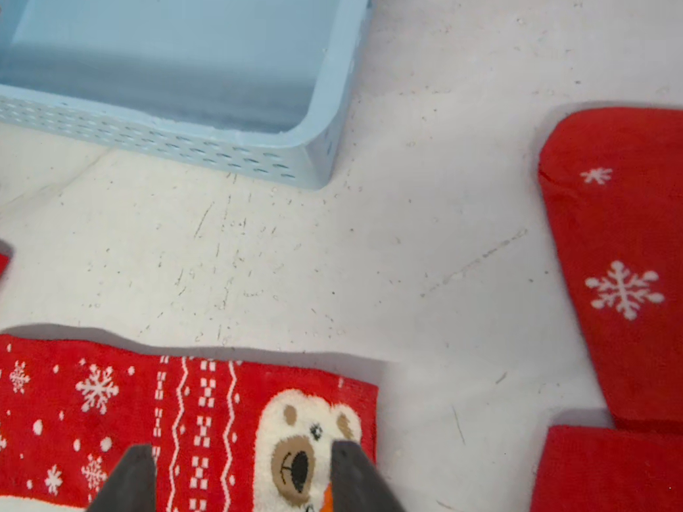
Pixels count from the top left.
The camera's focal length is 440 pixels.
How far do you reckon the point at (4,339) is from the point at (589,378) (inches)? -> 11.9 inches
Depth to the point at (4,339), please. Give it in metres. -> 0.235 metres
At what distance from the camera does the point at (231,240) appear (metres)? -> 0.244 metres
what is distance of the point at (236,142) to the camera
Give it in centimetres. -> 16.4 centimetres
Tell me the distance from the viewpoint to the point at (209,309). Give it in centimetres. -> 23.8 centimetres
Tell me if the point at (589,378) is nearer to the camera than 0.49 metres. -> Yep
